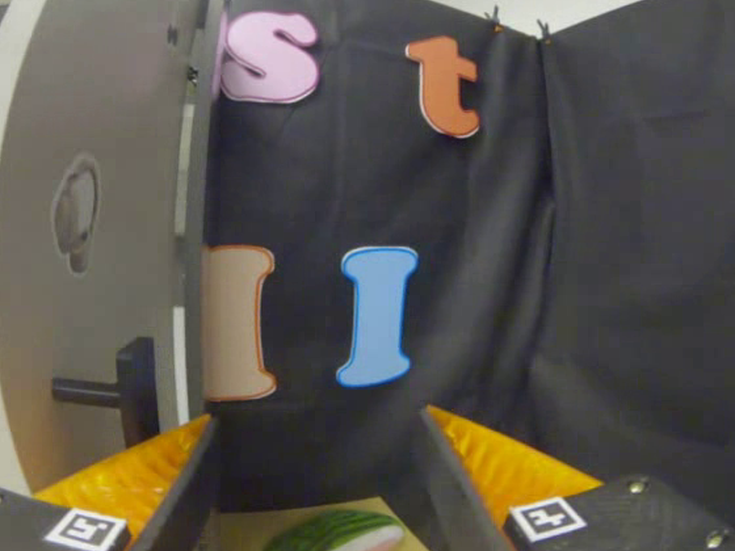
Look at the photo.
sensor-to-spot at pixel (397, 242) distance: 80 centimeters
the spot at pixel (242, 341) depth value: 70 centimeters
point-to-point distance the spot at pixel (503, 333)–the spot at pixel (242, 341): 57 centimeters
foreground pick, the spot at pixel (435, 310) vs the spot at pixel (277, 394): the spot at pixel (277, 394)
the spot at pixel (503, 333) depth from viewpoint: 92 centimeters
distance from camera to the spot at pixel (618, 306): 80 centimeters
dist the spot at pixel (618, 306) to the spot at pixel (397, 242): 52 centimeters
